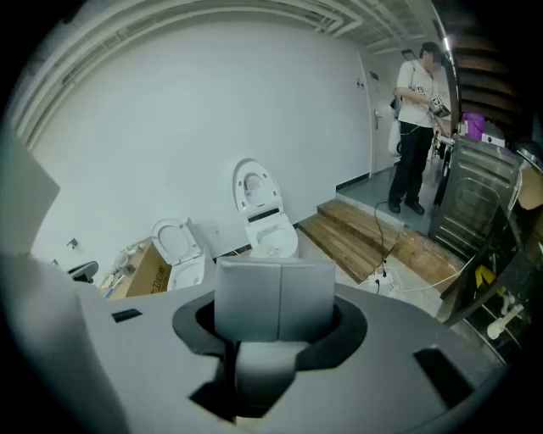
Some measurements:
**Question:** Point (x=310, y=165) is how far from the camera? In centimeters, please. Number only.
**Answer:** 140.4

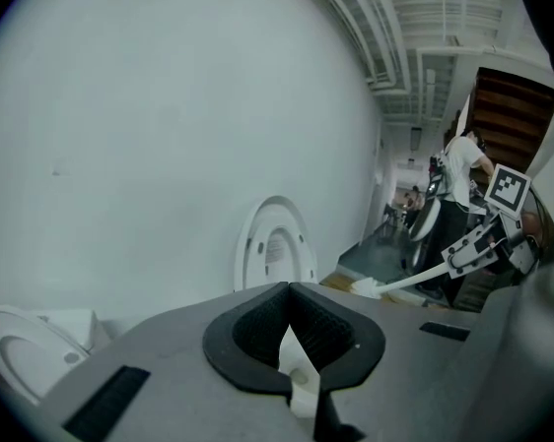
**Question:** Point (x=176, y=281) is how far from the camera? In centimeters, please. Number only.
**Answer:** 47.2

